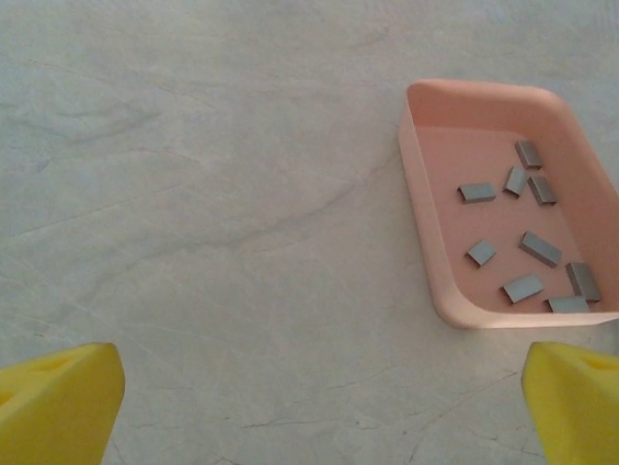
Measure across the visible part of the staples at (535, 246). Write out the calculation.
Physical size ~ 2.7 cm
Endpoints: (523, 238), (559, 261)
Size in pixels = sqrt((559 - 523)**2 + (261 - 238)**2) = 43 px
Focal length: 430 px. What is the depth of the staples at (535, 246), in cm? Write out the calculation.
Distance from the camera = focal length * physical size / size in pixels = 430 * 2.7 / 43 = 27.0 cm
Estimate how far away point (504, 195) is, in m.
0.320
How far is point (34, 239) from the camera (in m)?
0.251
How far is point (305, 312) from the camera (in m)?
0.250
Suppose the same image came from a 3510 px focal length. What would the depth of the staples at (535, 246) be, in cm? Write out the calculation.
Distance from the camera = focal length * physical size / size in pixels = 3510 * 2.7 / 43 = 220.4 cm
